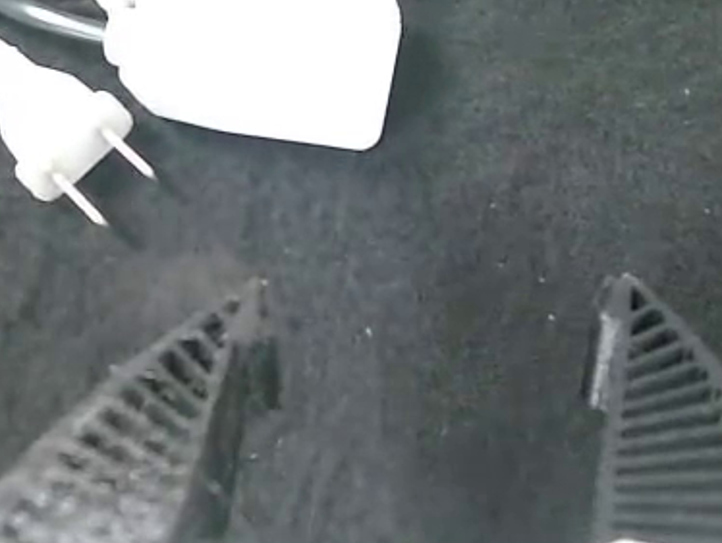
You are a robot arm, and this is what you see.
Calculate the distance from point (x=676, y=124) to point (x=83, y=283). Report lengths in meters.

About 0.119 meters

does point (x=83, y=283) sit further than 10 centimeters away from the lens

Yes

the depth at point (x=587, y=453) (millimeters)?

About 158 millimeters

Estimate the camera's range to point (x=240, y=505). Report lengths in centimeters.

About 16.3 centimeters

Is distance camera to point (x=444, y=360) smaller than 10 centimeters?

No

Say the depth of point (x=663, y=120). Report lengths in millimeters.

About 167 millimeters

